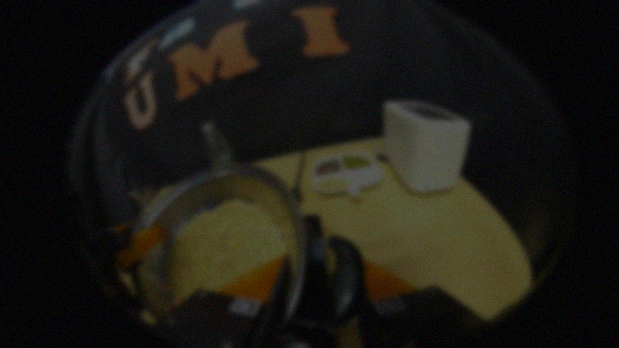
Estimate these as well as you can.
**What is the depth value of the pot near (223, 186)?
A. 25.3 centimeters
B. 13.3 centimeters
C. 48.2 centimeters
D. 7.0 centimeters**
A.

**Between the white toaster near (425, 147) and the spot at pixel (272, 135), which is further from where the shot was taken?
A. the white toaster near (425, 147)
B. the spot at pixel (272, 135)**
B.

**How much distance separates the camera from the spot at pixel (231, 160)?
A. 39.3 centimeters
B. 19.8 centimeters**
A.

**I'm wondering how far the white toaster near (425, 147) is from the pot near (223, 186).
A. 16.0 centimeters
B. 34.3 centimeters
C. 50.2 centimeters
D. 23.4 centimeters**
B.

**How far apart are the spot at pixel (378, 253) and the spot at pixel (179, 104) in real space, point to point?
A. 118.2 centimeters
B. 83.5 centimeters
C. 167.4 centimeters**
B.

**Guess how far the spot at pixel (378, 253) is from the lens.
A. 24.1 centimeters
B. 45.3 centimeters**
A.

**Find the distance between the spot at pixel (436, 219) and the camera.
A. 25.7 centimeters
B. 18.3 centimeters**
A.

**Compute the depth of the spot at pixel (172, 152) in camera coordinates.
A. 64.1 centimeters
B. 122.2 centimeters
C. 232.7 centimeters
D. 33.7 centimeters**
A.

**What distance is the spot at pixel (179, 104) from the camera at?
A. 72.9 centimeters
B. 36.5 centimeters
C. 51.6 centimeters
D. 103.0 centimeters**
C.

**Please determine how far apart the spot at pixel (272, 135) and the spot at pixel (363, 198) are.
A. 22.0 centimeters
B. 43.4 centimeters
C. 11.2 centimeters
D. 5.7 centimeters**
B.

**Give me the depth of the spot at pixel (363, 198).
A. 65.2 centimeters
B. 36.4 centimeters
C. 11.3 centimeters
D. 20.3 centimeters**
B.

